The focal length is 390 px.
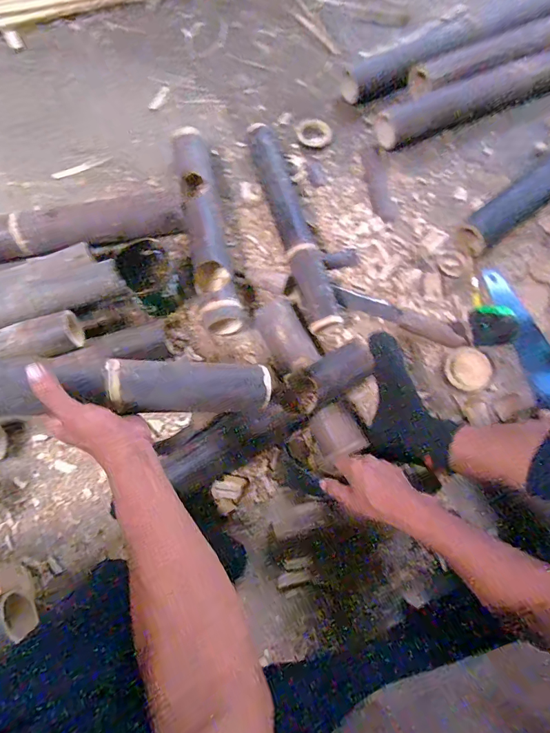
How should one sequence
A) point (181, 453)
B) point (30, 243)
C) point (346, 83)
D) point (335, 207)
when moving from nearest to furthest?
1. point (181, 453)
2. point (30, 243)
3. point (335, 207)
4. point (346, 83)

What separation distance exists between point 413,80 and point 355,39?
8.31 inches

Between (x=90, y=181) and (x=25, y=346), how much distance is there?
45.6cm

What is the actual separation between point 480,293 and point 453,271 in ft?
0.23

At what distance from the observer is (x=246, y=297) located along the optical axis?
2.471 ft

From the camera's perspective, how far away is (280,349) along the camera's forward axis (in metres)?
0.70

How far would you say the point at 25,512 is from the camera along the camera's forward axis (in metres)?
0.65

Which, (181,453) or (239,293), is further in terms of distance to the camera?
(239,293)

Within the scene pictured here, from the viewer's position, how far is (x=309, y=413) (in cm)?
68.1

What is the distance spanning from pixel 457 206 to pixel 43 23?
107.2cm

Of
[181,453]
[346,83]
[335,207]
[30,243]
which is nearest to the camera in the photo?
[181,453]

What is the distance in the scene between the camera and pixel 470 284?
0.78m

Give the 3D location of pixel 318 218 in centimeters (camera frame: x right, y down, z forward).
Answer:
(9.2, -31.1, 81.1)

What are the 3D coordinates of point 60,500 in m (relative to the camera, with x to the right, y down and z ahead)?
(-0.368, 0.230, 0.663)

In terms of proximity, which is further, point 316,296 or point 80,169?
point 80,169

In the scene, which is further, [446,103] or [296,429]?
[446,103]

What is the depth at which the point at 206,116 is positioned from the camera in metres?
0.90

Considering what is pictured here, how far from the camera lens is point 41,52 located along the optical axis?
90.3cm

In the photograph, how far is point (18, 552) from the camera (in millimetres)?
638

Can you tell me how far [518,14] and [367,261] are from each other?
679 millimetres

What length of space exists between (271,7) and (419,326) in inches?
36.24

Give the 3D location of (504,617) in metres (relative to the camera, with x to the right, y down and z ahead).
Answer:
(0.255, 0.280, 0.429)

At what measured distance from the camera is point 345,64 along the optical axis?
92.9 centimetres
